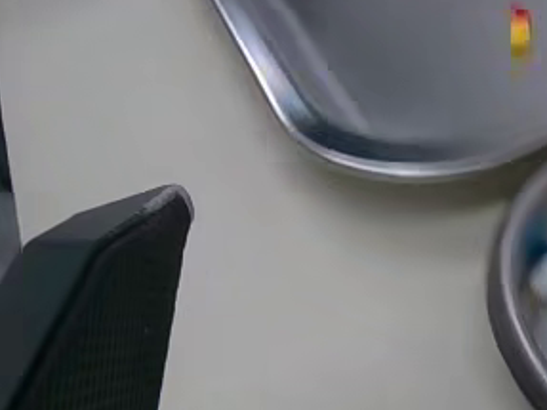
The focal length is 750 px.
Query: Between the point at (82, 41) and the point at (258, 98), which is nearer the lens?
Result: point at (258, 98)
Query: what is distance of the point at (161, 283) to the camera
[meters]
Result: 0.093
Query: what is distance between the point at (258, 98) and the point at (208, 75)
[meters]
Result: 0.026
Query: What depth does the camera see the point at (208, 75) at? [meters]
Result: 0.271
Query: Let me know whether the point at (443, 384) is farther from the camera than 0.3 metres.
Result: No.
